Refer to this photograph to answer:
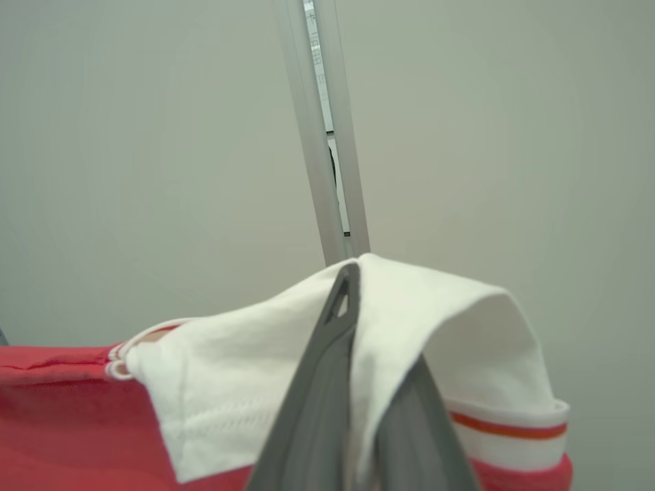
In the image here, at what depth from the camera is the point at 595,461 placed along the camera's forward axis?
0.551 m

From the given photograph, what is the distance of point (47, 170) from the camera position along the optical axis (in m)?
0.696

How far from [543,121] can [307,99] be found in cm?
33.3

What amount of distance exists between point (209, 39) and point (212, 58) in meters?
0.028

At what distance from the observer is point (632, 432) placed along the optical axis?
513mm

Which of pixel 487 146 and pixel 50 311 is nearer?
pixel 487 146

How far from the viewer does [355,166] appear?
52.2 centimetres

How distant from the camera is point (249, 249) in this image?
0.620 m

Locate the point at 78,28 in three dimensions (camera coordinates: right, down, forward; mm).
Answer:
(-430, -375, 580)

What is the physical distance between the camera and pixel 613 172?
41.6 centimetres

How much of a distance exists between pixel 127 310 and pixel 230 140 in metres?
0.459

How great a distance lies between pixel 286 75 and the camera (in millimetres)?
506

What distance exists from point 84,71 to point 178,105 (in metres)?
0.199

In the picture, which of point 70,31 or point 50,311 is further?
point 50,311

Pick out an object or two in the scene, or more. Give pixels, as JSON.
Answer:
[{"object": "white sleeve", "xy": [241, 367]}, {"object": "red-striped cuff", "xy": [507, 426]}]

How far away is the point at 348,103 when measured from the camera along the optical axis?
1.624 feet

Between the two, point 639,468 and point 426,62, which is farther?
point 639,468

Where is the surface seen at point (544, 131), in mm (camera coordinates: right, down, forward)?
(292, -153, 429)
